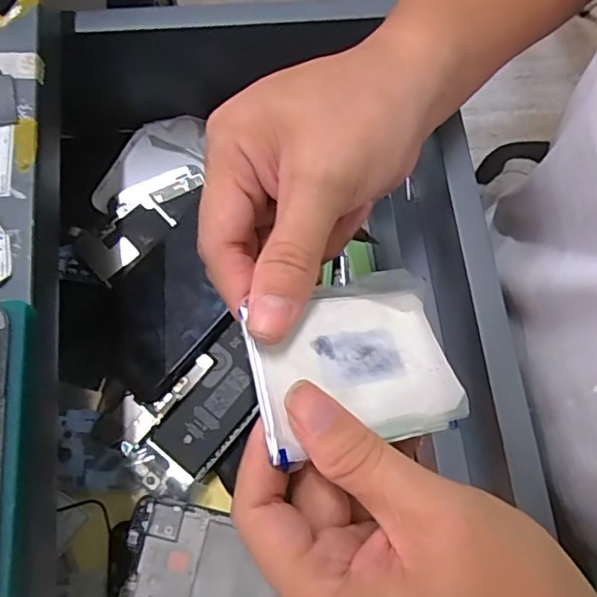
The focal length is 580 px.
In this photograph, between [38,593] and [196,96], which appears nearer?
[38,593]

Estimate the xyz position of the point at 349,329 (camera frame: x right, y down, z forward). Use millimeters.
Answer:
(21, 13, 242)

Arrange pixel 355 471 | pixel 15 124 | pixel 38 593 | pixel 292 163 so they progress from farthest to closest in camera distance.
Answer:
pixel 38 593 > pixel 15 124 > pixel 292 163 > pixel 355 471

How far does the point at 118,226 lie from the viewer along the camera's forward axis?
0.42 meters

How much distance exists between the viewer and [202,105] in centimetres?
46.4

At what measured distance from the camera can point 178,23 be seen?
0.36m

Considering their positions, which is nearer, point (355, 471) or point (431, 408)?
point (355, 471)

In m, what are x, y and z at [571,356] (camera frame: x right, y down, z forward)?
(0.125, 0.027, 0.266)

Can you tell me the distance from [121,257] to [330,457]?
262 millimetres

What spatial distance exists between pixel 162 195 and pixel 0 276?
0.623 feet

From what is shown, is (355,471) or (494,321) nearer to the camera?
(355,471)

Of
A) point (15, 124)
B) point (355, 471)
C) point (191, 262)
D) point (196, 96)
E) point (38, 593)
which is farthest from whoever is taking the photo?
point (196, 96)

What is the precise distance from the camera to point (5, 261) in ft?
0.84

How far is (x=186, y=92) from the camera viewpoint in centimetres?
44.8

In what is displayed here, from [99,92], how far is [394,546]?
0.38m

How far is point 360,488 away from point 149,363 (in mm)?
213

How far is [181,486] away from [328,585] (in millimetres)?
199

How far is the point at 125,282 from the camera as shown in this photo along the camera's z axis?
403mm

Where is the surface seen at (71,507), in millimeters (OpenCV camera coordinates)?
(-139, 128, 355)

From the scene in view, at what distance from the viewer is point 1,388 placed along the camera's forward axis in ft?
0.73

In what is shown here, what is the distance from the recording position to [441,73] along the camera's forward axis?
254 millimetres

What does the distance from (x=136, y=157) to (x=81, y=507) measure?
0.25 metres

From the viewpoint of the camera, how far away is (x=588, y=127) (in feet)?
0.82
